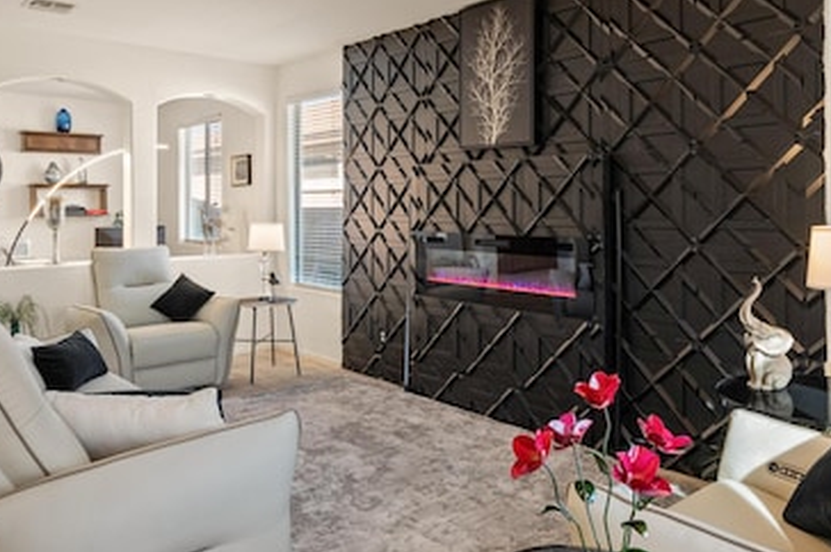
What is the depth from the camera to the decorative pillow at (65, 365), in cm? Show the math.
Edge pixels: (40, 376), (97, 347)
Actual size across the line of sight: about 29.4 cm
Apparent size = sqrt((97 - 40)^2 + (376 - 347)^2) = 64 px
Focal length: about 700 px
Depth = focal length * actual size / apparent size = 700 * 29.4 / 64 = 321.6 cm
